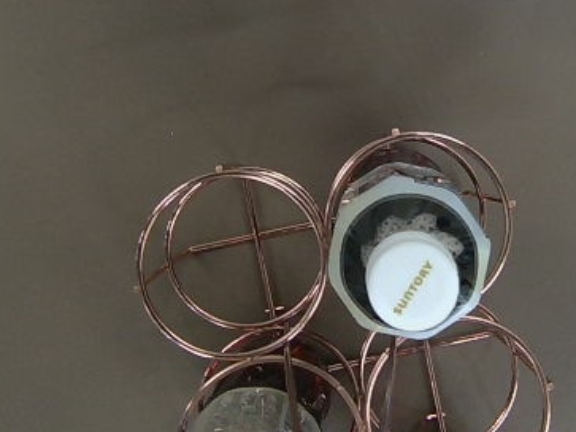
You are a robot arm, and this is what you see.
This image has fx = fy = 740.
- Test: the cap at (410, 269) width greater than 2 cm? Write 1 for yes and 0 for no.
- 1
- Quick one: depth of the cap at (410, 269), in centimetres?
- It's 24.3 cm away.
